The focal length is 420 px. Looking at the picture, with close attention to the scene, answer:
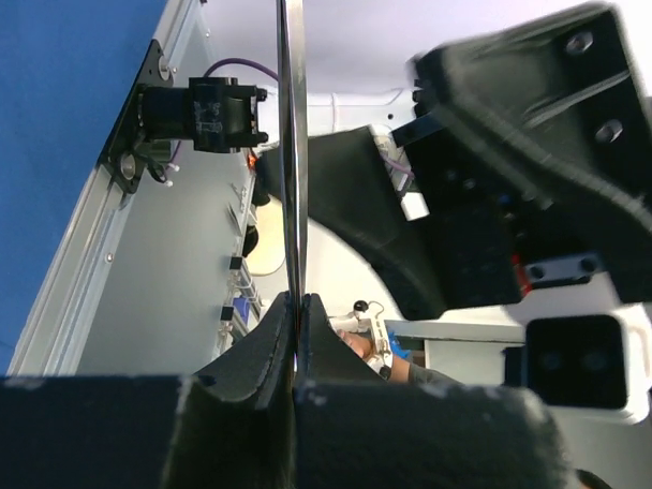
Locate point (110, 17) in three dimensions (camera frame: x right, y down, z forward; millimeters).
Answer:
(-221, -234, 429)

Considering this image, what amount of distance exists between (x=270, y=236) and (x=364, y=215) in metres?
1.377

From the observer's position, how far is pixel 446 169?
19.2 cm

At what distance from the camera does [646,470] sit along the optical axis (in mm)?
2115

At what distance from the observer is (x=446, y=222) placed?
0.195 metres

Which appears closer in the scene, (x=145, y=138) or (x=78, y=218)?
(x=78, y=218)

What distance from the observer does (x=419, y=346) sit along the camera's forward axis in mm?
2718

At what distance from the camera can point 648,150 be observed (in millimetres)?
136

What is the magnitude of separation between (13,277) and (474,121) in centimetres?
35.0

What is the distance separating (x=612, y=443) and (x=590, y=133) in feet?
8.777

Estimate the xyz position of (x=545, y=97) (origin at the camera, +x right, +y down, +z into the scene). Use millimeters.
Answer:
(67, -45, 129)

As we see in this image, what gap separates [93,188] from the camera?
1.375ft

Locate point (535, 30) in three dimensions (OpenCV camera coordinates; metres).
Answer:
(0.062, -0.063, 0.125)

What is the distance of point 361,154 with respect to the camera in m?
0.180

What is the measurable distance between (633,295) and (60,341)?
0.424 m

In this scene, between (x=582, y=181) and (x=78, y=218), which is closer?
(x=582, y=181)

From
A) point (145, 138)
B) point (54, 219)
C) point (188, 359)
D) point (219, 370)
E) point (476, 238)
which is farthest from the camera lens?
point (188, 359)

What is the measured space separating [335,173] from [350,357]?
0.314 feet

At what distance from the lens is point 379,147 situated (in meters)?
0.189

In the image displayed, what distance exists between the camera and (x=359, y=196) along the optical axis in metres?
0.175

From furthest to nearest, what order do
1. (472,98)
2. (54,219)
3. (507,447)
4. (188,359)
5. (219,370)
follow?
(188,359) → (54,219) → (472,98) → (219,370) → (507,447)

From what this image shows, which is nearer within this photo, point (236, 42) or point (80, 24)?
point (80, 24)

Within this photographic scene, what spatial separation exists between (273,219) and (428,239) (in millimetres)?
1387
